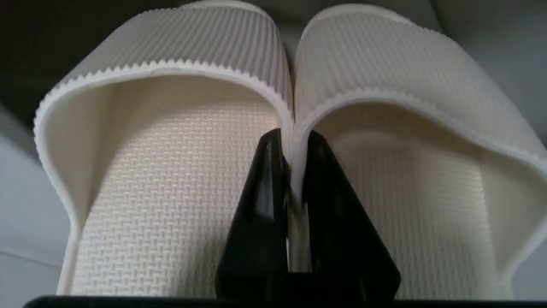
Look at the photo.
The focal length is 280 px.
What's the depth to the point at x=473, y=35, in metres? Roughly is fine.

About 0.28 metres from the camera.

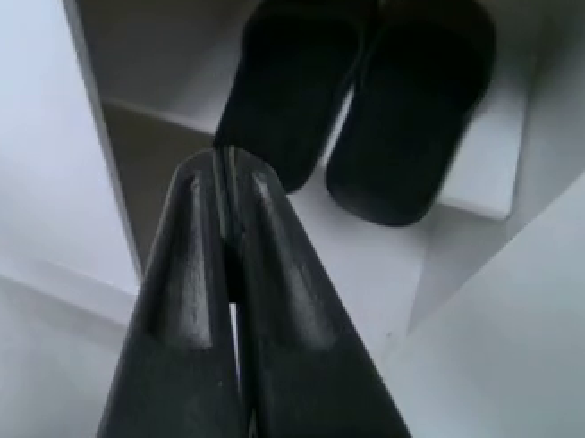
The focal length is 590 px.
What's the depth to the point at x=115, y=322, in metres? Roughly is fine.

About 0.71 metres from the camera.

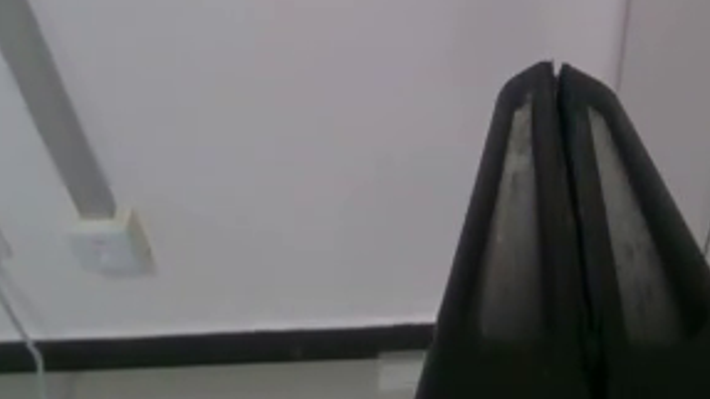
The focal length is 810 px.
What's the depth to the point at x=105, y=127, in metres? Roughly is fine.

About 0.88 metres from the camera.

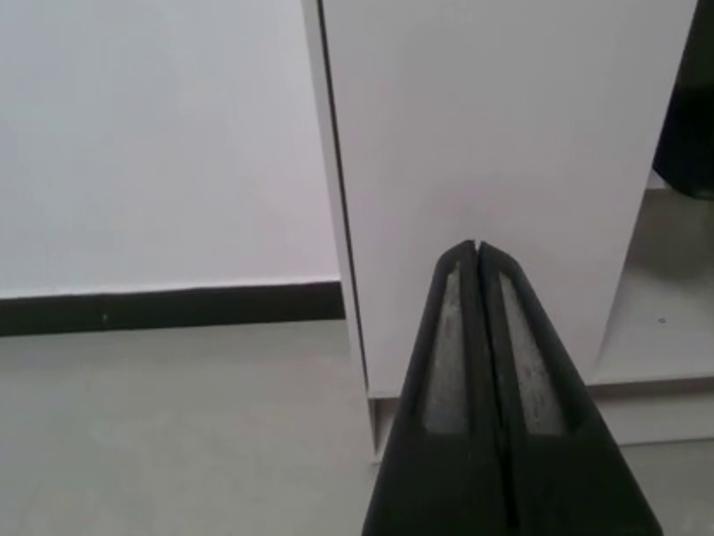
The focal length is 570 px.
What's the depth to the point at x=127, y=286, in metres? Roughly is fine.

About 0.85 metres from the camera.

